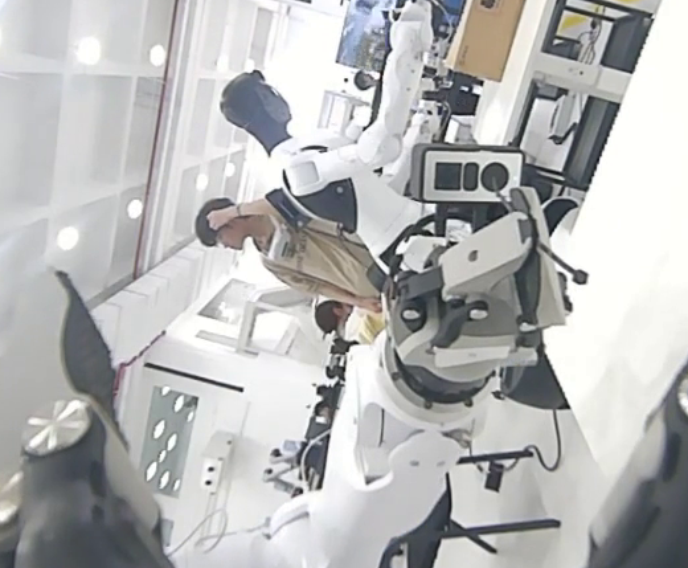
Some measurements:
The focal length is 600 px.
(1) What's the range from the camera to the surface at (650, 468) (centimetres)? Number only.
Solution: 7.1
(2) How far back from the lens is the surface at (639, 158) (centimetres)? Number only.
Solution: 49.3
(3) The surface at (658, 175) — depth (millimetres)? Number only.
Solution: 452
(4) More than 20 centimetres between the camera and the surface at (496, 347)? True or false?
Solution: True.
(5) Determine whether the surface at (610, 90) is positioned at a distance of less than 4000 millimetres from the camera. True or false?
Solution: True.
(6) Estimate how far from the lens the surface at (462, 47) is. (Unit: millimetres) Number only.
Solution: 1691
